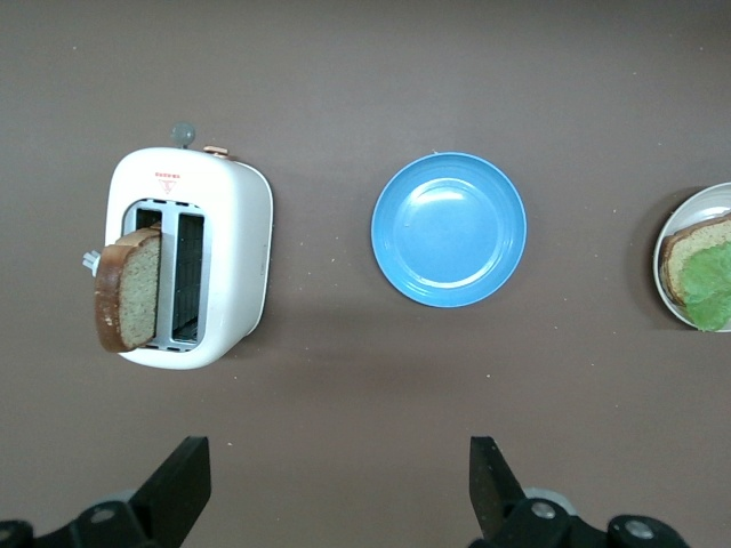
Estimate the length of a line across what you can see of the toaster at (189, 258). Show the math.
Real size ~ 21.6 cm
Edge pixels: (189, 150), (189, 368)
Apparent size = 368 - 150 = 218 px
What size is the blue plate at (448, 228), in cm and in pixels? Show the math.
Real size ~ 19.8 cm
Edge pixels: (371, 229), (525, 229)
Apparent size = 525 - 371 = 154 px
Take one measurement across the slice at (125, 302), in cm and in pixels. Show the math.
Real size ~ 10.4 cm
Edge pixels: (122, 351), (130, 234)
Apparent size = sqrt((130 - 122)**2 + (351 - 234)**2) = 117 px
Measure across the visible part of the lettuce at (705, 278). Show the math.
Real size ~ 10.5 cm
Edge pixels: (705, 249), (705, 330)
Apparent size = 330 - 249 = 81 px
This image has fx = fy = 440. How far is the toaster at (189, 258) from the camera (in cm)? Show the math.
Distance from the camera = focal length * real size / apparent size = 440 * 21.6 / 218 = 43.6 cm
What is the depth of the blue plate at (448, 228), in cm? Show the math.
Distance from the camera = focal length * real size / apparent size = 440 * 19.8 / 154 = 56.6 cm
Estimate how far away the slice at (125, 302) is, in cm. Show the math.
Distance from the camera = focal length * real size / apparent size = 440 * 10.4 / 117 = 39.1 cm
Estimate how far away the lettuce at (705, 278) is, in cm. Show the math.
Distance from the camera = focal length * real size / apparent size = 440 * 10.5 / 81 = 57.0 cm
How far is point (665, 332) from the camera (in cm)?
61.3
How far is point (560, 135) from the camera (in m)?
0.57
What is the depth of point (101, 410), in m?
0.62
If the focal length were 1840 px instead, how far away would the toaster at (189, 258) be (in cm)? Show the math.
Distance from the camera = focal length * real size / apparent size = 1840 * 21.6 / 218 = 182.3 cm
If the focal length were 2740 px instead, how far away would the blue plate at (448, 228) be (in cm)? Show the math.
Distance from the camera = focal length * real size / apparent size = 2740 * 19.8 / 154 = 352.3 cm
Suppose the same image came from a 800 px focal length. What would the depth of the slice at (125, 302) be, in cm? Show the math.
Distance from the camera = focal length * real size / apparent size = 800 * 10.4 / 117 = 71.1 cm
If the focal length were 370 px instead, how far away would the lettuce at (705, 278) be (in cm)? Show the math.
Distance from the camera = focal length * real size / apparent size = 370 * 10.5 / 81 = 48.0 cm
